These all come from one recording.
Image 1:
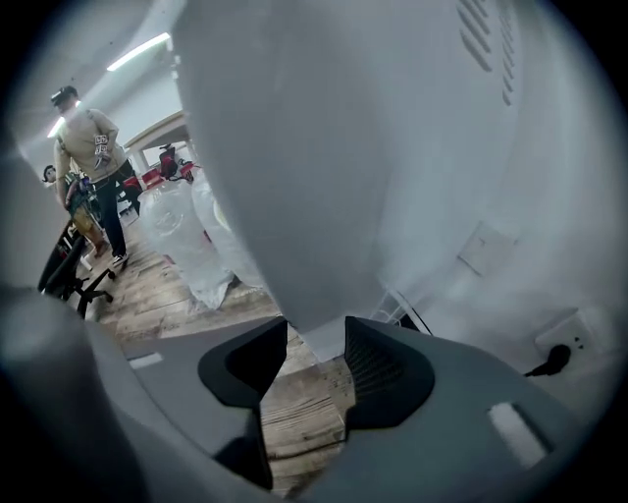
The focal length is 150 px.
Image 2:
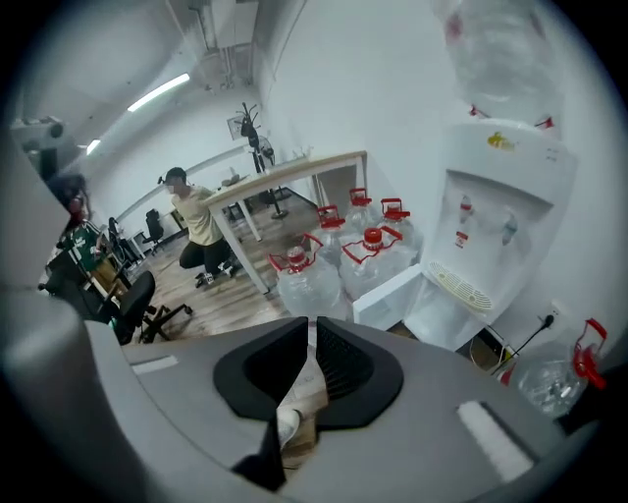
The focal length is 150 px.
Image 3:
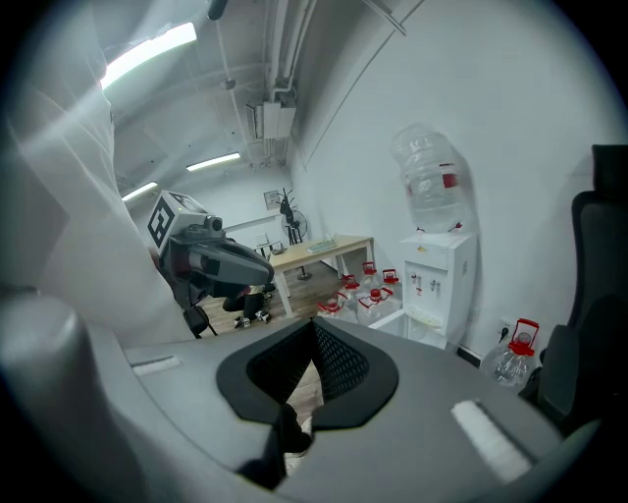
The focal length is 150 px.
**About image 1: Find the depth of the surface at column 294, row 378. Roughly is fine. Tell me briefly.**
Roughly 34 cm.

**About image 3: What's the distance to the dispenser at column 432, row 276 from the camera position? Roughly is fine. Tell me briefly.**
It's about 57 cm away.

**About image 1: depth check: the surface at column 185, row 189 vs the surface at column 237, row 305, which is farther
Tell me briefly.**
Farther: the surface at column 237, row 305

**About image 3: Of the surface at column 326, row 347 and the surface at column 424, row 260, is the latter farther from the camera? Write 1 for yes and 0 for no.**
1

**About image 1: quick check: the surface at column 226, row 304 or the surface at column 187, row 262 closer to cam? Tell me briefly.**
It looks like the surface at column 187, row 262 is nearer.

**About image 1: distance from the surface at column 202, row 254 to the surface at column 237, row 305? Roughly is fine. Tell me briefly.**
I'd say 23 cm.

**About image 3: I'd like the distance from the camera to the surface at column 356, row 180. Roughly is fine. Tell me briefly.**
I'd say 140 cm.

